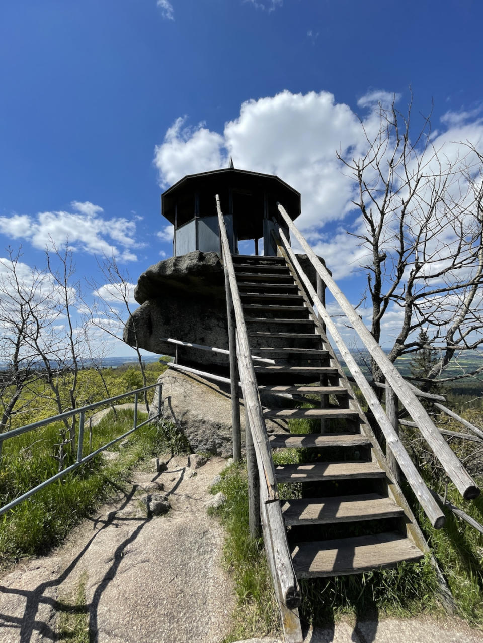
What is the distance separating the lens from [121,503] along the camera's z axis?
3.96 m

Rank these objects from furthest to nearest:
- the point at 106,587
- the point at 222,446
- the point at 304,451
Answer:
the point at 222,446 > the point at 304,451 > the point at 106,587

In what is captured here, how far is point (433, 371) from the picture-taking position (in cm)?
445

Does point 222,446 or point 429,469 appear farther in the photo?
point 222,446

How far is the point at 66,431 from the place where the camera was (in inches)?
209

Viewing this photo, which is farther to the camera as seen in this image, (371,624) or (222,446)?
(222,446)

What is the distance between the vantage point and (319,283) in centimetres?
513

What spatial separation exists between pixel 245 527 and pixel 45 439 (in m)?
4.40

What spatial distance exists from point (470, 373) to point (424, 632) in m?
2.87

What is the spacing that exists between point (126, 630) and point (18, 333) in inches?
285

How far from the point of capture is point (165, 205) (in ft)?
29.5

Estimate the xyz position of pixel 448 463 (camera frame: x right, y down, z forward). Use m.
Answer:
(1.34, 0.92, 1.88)

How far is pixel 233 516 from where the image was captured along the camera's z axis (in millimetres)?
3414

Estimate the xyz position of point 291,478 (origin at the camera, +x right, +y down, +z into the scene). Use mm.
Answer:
(479, 1520, 2812)

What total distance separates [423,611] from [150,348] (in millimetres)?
7369

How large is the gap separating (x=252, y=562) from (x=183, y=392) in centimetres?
429

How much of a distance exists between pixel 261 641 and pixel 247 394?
5.75 feet

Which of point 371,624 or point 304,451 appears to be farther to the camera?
point 304,451

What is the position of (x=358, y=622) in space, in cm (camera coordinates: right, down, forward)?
(89, 230, 222)

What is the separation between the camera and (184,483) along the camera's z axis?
4695 millimetres

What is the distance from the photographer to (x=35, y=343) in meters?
6.90

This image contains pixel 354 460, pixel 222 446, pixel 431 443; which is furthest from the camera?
pixel 222 446

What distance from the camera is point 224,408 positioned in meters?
6.23
